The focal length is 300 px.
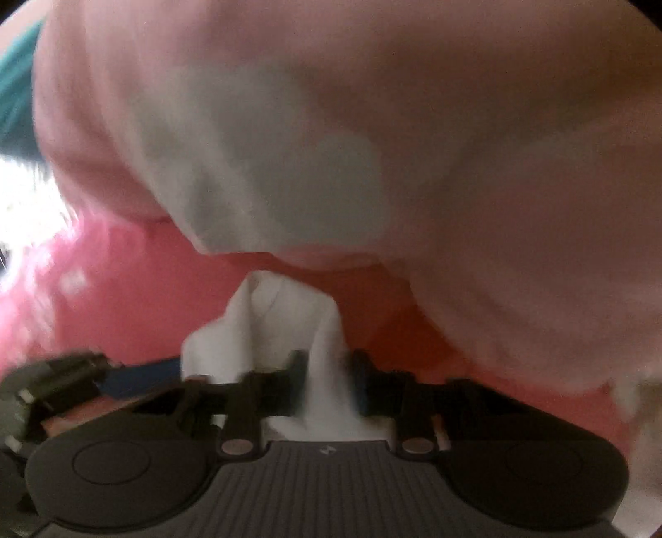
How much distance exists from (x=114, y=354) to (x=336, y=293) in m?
0.149

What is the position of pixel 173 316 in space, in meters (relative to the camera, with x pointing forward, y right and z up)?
(0.174, -0.094, -0.019)

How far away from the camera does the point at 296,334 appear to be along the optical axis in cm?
15.1

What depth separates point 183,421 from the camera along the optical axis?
0.062m

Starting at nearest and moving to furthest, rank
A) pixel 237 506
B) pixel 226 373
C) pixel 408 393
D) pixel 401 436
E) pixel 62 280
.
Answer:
1. pixel 237 506
2. pixel 401 436
3. pixel 408 393
4. pixel 226 373
5. pixel 62 280

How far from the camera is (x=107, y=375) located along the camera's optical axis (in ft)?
0.447

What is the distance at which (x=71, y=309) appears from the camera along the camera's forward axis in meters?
0.194

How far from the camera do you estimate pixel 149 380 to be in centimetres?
14.2

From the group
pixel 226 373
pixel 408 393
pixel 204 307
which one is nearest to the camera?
pixel 408 393

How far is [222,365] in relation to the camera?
139mm

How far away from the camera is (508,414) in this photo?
2.43 inches

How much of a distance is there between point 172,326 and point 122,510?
15.2cm

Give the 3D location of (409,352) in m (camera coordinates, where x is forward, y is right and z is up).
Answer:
(0.150, 0.041, -0.033)

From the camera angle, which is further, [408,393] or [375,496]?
[408,393]

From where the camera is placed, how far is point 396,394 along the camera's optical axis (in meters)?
0.094

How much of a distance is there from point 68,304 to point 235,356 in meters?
0.189

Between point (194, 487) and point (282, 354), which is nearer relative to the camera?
point (194, 487)

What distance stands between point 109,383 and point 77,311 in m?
0.106

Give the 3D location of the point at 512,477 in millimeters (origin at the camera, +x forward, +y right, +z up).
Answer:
(42, 34, -35)

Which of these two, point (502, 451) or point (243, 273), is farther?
point (243, 273)

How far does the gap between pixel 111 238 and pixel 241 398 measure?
10.06 inches

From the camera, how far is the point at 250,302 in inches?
6.29

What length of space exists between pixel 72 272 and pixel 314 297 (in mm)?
251
